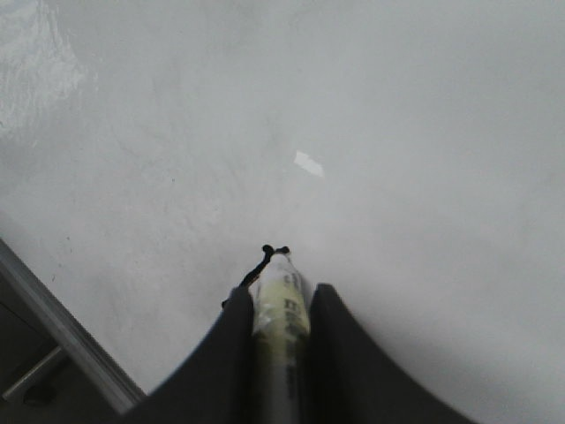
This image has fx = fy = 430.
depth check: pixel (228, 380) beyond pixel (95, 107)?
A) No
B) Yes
A
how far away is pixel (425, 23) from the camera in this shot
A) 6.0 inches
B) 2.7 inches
A
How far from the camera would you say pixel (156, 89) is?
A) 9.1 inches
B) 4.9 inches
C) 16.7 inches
A
